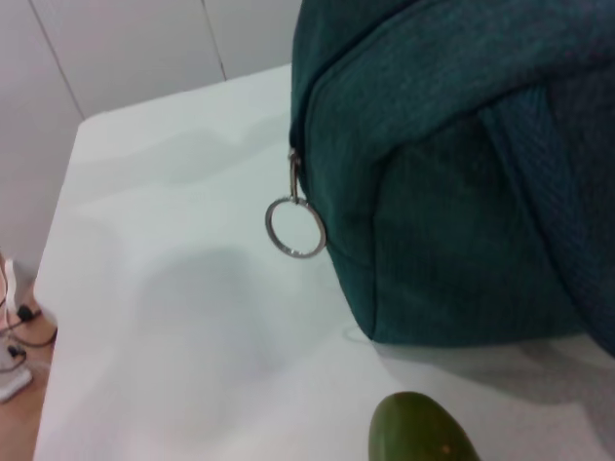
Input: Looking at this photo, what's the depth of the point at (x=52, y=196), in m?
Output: 1.695 meters
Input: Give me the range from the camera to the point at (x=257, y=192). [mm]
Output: 480 millimeters
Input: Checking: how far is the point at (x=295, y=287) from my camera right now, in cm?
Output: 36.7 centimeters
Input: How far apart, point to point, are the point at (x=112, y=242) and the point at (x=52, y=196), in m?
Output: 1.375 meters
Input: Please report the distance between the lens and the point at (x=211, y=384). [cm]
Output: 31.0 centimeters
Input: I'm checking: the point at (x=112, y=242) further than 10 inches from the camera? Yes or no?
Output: yes
